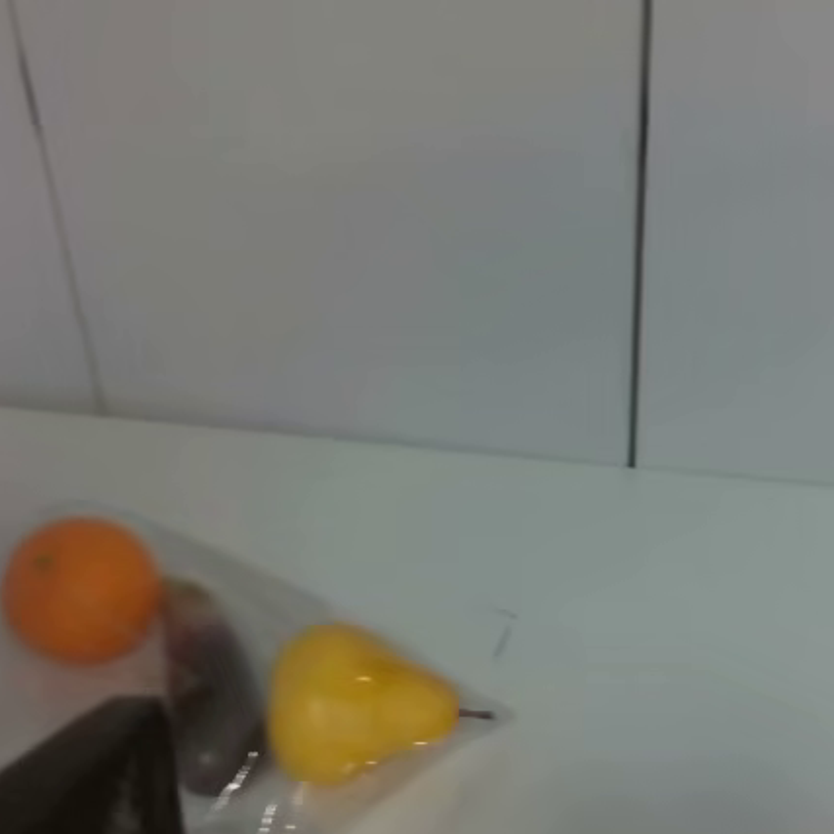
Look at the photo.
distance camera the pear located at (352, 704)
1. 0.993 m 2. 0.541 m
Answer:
2
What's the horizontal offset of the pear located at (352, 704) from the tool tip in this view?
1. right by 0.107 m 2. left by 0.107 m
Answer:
2
